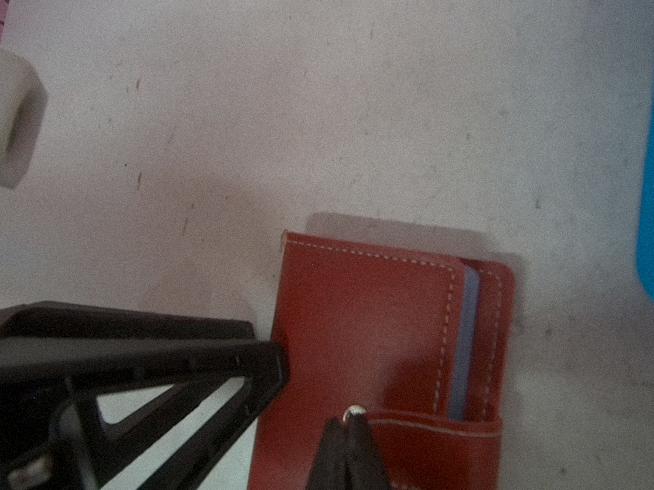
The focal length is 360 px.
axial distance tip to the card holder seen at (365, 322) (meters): 0.03
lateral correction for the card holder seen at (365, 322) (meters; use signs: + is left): -0.01
